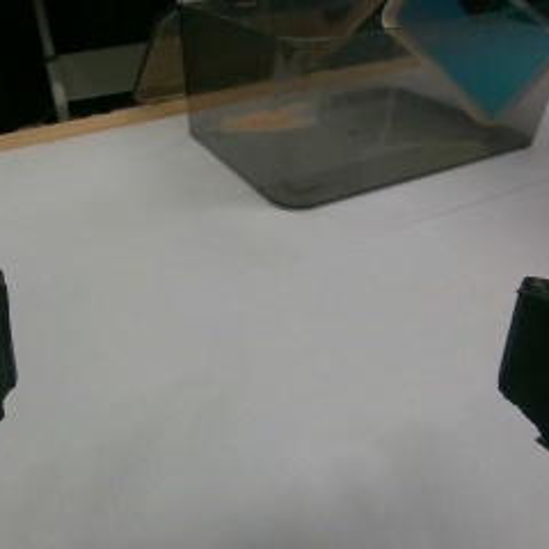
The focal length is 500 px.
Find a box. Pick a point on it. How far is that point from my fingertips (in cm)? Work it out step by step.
Where the fingertips would meet: pixel (255, 303), depth ~ 11.2 cm
Box: pixel (357, 94), depth ~ 27.0 cm
Ahead = object depth - fingertip depth = 27.0 - 11.2 = 15.8 cm
Right of the fingertips ~ 7.1 cm
Down from the fingertips ~ -10.5 cm
Total distance = sqrt(ahead**2 + right**2 + down**2) = sqrt(15.8**2 + 7.1**2 + (-10.5)**2) = 20.3 cm
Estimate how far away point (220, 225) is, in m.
0.29
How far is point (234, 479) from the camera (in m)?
0.17
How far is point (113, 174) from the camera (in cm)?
35.4
